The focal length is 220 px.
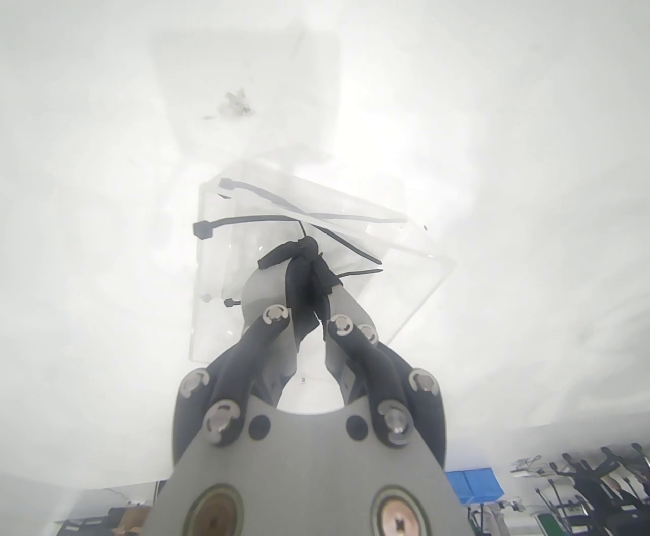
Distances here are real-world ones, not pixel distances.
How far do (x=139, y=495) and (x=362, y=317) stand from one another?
4578 millimetres

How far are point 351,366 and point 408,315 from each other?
0.103 meters

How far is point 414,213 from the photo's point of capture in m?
0.121

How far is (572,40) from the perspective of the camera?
0.275 feet

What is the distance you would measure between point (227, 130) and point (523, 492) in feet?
18.469

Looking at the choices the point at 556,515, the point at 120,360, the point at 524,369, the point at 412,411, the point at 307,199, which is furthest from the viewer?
the point at 556,515

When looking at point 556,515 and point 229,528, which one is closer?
point 229,528

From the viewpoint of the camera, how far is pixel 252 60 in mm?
84

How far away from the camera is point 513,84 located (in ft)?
0.298

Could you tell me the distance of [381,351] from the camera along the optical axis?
8.1 centimetres

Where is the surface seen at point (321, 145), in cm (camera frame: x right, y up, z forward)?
(0.4, 5.4, 10.1)

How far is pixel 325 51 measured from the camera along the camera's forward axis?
0.084 m

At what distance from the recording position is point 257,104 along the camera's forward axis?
0.302 ft

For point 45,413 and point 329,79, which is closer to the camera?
point 329,79

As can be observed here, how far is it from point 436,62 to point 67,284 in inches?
8.84

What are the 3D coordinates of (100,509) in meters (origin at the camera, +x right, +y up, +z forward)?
(-2.911, -3.349, 3.112)

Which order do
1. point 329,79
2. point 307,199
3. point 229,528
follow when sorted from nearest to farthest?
1. point 229,528
2. point 329,79
3. point 307,199

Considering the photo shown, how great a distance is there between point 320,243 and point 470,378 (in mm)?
209

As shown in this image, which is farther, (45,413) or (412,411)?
(45,413)

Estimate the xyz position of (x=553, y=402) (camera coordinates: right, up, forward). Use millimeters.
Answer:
(266, -151, 250)

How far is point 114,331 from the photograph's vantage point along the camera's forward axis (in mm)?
165

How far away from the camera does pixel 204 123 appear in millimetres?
95

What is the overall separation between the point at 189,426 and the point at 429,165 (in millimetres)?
137
